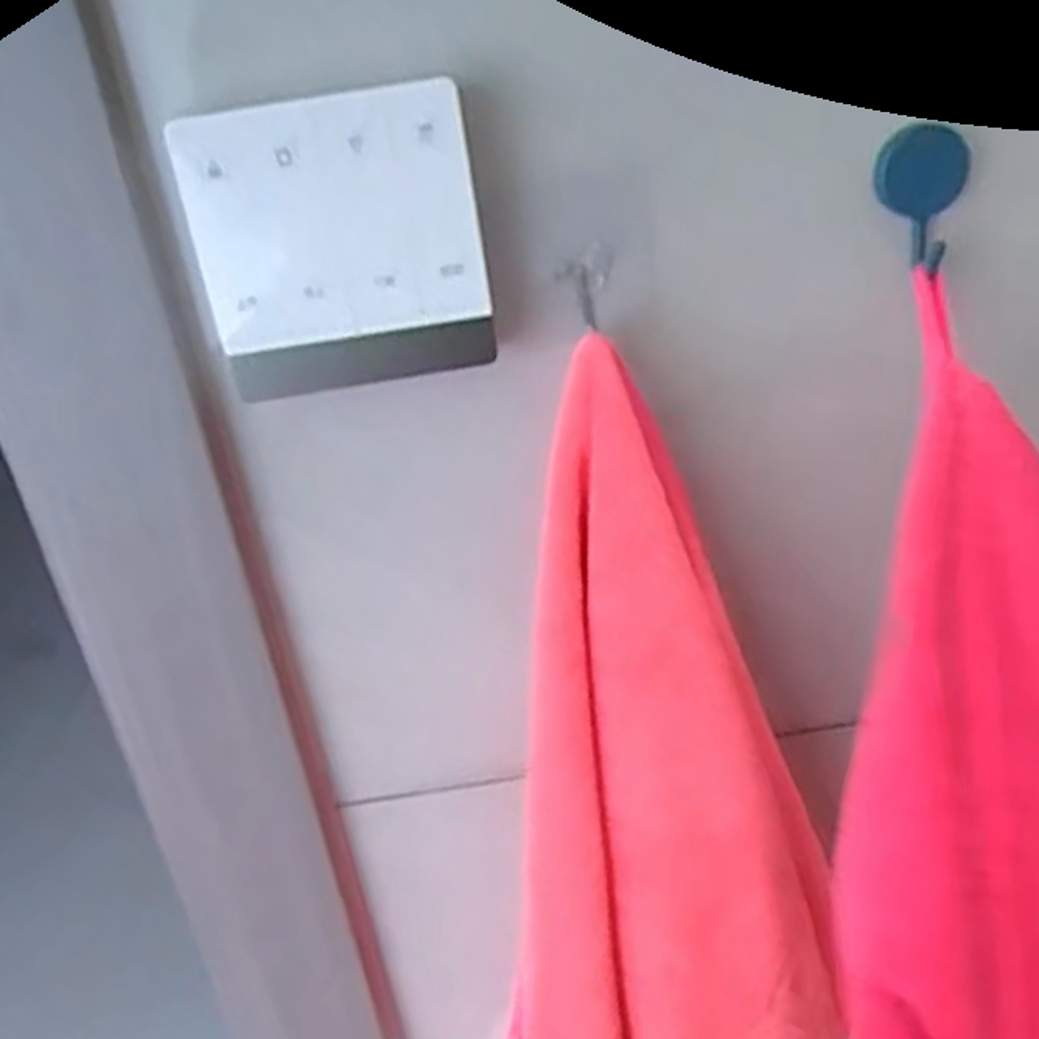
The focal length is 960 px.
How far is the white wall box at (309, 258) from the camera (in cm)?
29.2
